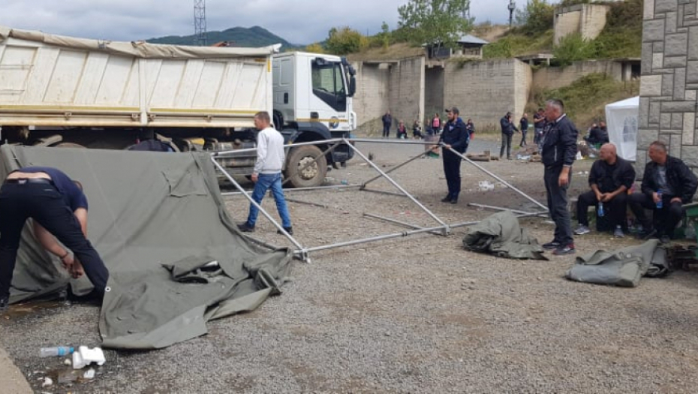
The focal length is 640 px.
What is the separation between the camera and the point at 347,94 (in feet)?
49.9

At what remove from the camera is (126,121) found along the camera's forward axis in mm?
11992

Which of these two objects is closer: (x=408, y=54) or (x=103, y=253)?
(x=103, y=253)

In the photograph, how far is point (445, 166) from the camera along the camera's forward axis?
474 inches

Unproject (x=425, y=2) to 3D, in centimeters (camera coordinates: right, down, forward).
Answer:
(728, -1859, 6084)

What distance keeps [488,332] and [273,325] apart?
5.66 feet

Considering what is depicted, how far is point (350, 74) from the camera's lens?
1516 cm

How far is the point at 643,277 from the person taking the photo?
267 inches

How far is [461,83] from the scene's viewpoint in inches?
1679

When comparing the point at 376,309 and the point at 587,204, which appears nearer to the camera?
the point at 376,309

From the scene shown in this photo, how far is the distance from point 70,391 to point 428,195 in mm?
9884

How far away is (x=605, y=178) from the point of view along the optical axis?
900 centimetres

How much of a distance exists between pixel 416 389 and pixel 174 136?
10224 millimetres

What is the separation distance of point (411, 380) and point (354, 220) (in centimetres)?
616

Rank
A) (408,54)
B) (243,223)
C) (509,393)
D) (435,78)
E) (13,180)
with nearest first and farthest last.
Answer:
(509,393)
(13,180)
(243,223)
(435,78)
(408,54)

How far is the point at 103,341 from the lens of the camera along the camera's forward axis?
4609mm

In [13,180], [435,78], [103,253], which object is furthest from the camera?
[435,78]

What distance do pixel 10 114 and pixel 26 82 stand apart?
61 cm

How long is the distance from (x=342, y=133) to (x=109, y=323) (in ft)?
36.2

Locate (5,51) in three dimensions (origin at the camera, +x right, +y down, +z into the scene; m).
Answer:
(-5.68, -2.41, 10.53)

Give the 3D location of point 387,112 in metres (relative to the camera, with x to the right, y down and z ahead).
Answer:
(2.64, -5.80, 43.50)

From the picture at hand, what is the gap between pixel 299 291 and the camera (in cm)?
619

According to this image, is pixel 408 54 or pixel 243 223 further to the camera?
pixel 408 54
